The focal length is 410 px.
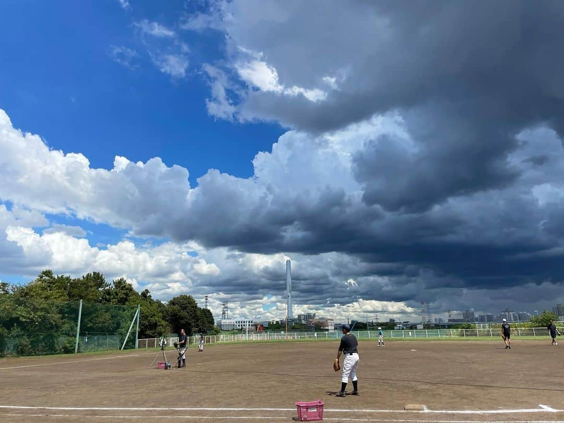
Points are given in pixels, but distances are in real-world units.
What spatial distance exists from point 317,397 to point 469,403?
3.79 metres

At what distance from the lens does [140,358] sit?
32094 millimetres

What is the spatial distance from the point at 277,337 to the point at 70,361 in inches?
1804

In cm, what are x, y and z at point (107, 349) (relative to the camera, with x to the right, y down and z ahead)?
(-1858, 1469, 4328)

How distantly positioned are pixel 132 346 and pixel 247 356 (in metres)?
23.6

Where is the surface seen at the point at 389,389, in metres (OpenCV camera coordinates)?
(3.17, 5.27, 12.02)

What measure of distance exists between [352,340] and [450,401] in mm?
2744

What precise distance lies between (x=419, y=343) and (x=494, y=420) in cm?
3826

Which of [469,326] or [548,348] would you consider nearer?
[548,348]

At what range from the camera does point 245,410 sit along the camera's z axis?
9.52 metres

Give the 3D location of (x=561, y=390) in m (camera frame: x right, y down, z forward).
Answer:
(7.49, 4.80, 10.91)

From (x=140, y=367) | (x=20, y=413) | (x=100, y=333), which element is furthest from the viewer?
(x=100, y=333)

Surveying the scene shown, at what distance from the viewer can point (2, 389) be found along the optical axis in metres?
14.6

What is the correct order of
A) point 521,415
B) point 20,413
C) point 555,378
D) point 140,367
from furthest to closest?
point 140,367 > point 555,378 > point 20,413 > point 521,415

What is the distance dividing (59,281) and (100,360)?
45877 millimetres

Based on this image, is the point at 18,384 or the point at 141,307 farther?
the point at 141,307

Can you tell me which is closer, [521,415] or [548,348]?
[521,415]

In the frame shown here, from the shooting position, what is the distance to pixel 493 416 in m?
8.03

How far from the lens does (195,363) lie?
2555 cm

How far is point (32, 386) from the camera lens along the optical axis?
15328 mm

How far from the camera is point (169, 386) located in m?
14.2

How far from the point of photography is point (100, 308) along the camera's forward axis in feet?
139

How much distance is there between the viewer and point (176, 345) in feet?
72.0
